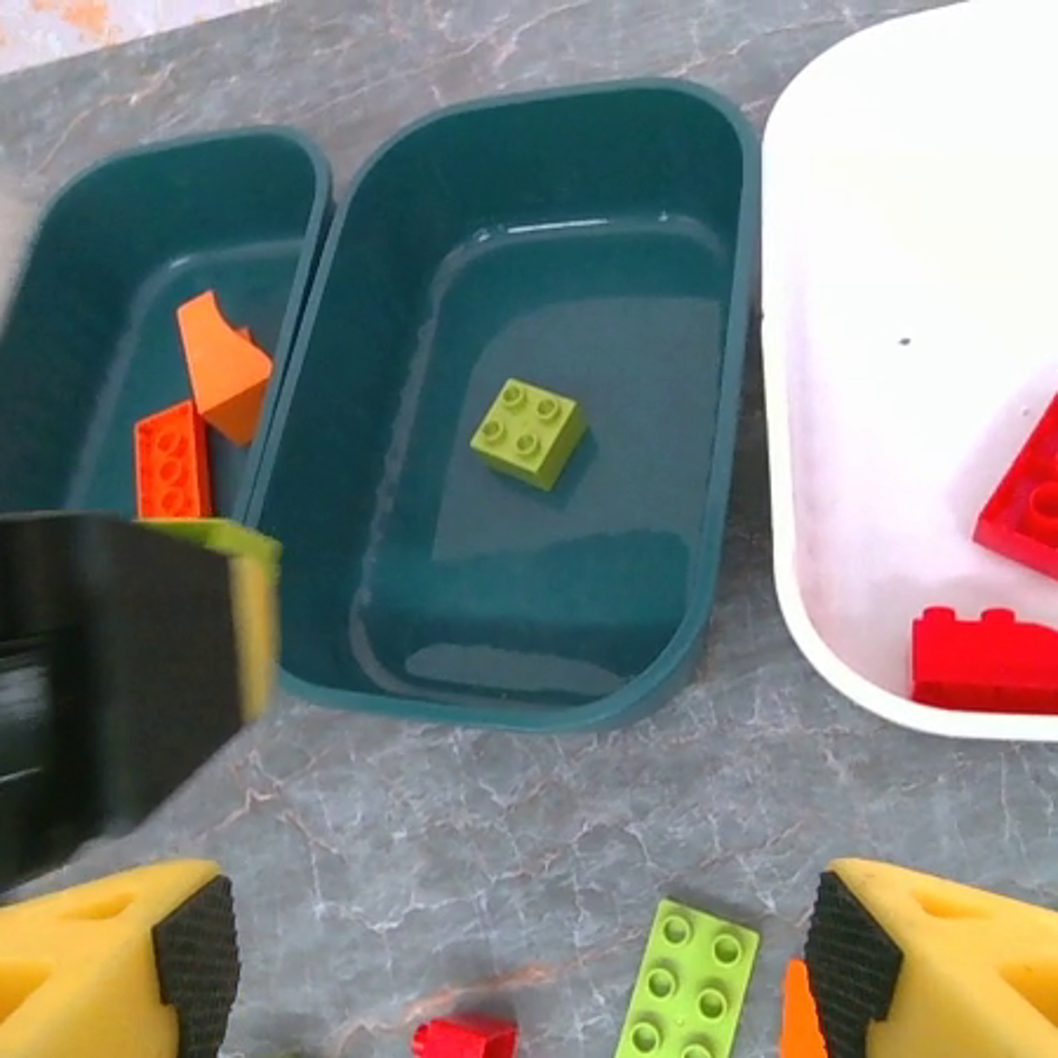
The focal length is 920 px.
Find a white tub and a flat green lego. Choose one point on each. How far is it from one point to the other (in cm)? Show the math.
White tub: at (932, 283), depth ≈ 34.0 cm
Flat green lego: at (680, 1012), depth ≈ 27.4 cm
Gap in the image plane ≈ 26.0 cm
Depth gap = 34.0 - 27.4 = 6.6 cm
Total distance = sqrt(gap in the image plane^2 + depth gap^2) = sqrt(26.0^2 + 6.6^2) = 26.8 cm
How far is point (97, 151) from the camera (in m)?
0.55
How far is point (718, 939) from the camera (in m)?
0.27
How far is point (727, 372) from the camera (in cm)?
28.1
